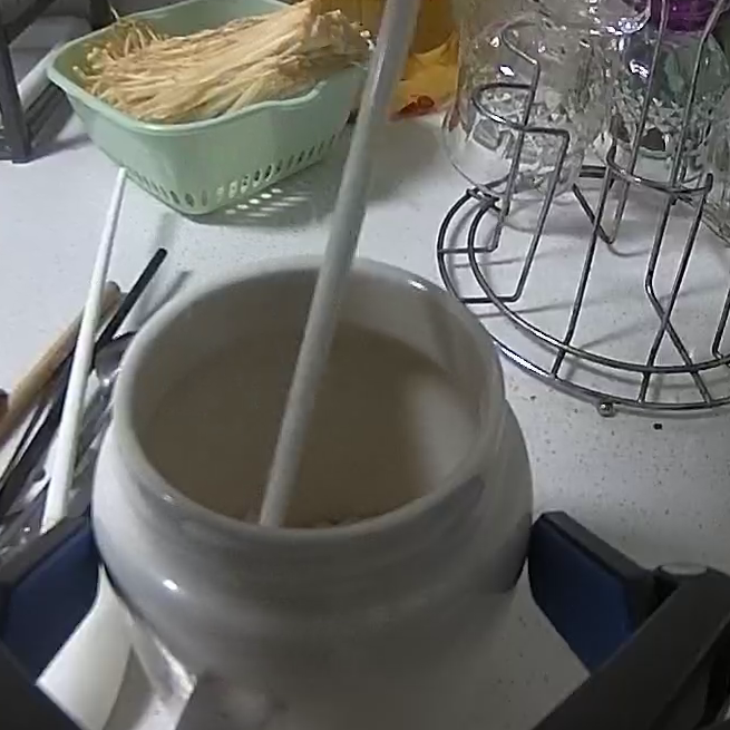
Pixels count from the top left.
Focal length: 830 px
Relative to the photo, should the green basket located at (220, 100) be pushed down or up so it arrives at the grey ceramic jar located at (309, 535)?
down
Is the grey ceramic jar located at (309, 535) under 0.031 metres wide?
no
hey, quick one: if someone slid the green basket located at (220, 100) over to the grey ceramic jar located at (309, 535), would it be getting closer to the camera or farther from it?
closer
